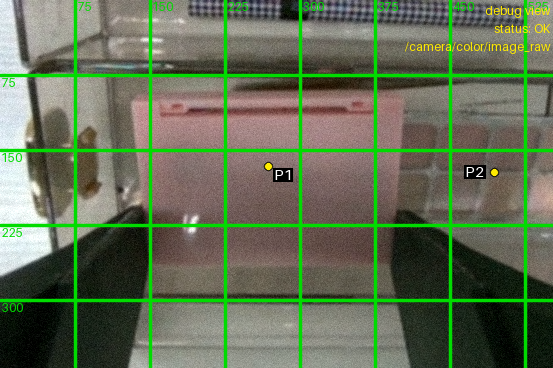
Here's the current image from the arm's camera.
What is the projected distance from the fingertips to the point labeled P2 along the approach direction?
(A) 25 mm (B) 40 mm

B

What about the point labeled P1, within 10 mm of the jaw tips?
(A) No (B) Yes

A

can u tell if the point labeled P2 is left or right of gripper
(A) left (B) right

B

